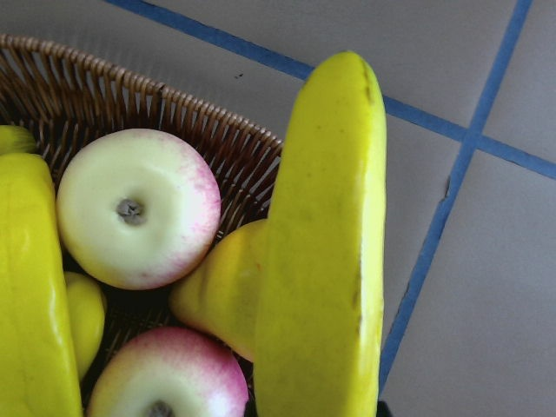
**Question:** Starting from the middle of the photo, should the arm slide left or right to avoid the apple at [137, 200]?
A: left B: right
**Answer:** B

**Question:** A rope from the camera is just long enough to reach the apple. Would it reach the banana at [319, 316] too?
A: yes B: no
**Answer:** A

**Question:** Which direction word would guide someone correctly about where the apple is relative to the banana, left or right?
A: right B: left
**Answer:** B

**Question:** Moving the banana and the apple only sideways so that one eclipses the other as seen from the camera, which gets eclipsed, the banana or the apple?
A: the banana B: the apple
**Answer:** B

